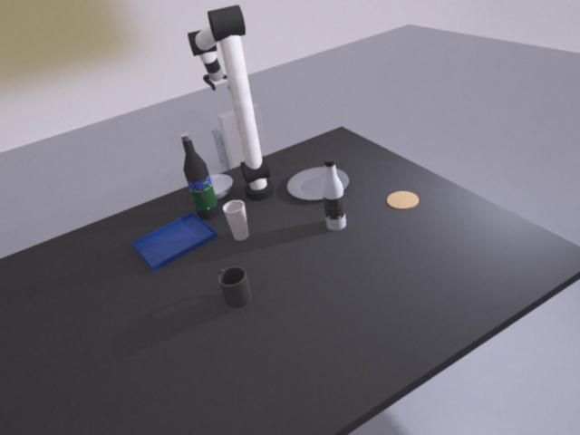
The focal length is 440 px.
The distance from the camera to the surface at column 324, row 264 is 1.23 m.
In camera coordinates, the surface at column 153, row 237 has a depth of 1.45 m.
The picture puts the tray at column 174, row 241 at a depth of 1.42 m.
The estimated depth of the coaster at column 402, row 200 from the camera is 1.42 m.
